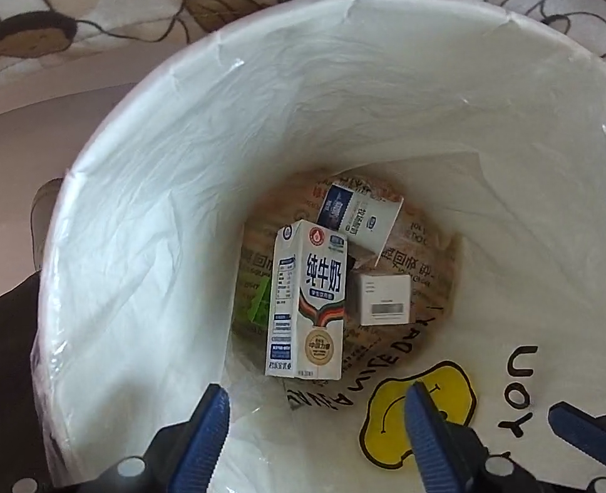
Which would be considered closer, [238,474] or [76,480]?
[76,480]

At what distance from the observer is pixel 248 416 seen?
0.709 feet

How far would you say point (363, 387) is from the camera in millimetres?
299

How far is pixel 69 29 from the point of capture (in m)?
0.072

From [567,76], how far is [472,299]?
21.6cm

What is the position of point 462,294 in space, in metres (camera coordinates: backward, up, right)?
(-0.292, -0.037, 0.131)

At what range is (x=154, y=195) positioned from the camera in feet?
0.393

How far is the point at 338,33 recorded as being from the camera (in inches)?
3.46

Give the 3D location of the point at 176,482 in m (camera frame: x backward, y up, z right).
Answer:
(-0.069, -0.050, -0.028)

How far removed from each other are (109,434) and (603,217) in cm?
20.1

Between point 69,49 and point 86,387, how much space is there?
95mm

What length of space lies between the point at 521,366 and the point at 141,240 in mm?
222

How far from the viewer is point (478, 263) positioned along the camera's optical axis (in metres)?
0.271

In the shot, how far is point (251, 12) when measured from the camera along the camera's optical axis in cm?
8.4

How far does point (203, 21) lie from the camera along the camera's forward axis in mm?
86

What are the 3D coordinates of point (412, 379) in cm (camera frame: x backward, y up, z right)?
(-28.9, -10.7, 8.9)

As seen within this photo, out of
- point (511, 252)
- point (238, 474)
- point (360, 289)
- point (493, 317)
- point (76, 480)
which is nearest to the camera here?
point (76, 480)

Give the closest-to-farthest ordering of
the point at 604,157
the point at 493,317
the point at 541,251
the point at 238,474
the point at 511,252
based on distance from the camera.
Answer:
the point at 604,157 → the point at 238,474 → the point at 541,251 → the point at 511,252 → the point at 493,317

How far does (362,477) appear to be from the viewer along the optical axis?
208mm

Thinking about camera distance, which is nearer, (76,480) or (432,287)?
(76,480)

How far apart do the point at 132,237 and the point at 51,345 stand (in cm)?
4.7

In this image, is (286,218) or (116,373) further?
(286,218)

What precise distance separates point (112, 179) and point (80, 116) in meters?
0.352
